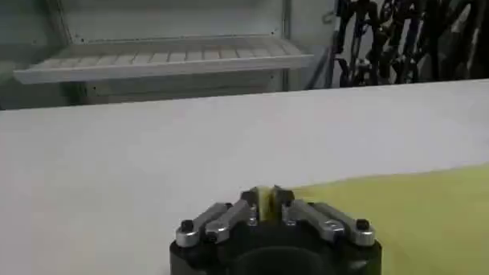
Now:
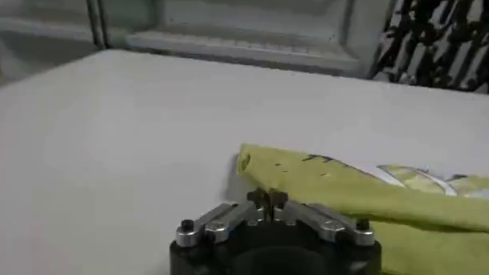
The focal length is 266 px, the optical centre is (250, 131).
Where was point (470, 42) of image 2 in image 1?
[411, 16]
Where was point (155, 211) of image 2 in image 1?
out of view
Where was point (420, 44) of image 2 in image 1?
[367, 26]
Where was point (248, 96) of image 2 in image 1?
[199, 165]
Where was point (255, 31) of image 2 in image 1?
[188, 38]
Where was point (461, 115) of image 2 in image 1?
[475, 120]
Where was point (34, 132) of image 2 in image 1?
out of view
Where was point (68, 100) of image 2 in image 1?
out of view
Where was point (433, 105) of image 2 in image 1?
[436, 112]
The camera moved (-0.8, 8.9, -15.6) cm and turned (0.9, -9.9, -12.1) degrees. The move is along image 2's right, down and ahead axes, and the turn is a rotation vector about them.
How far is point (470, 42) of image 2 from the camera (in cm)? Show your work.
Same point in image 1: (411, 16)
Lens distortion: small
With the camera's turn undone = (411, 16) rotated by (-0.9, 9.9, 12.1) degrees = (505, 51)
Shift in x = 505 − 470 = 35 px
Pixels from centre = 505 − 250 = 255 px
Depth = (focal length × move right − pixels from centre × move ahead) / shift = (266 × (-0.8) − 255 × (-15.6)) / 35 = (-212.8 − (-3978)) / 35 = 3765.2 / 35 = 107.6 cm
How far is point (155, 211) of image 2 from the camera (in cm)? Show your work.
Same point in image 1: out of view, so can't triangulate
Depth by eye ≈ 21.1 cm
